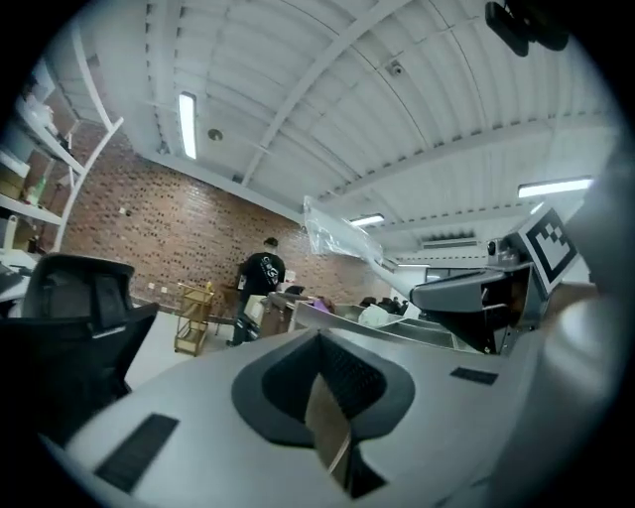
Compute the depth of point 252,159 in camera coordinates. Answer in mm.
2675
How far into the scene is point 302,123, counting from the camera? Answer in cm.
181.3
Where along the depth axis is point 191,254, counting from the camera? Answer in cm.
259.9
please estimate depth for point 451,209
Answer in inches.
110.0
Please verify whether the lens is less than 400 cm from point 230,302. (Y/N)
Y
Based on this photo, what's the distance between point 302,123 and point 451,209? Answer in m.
3.663
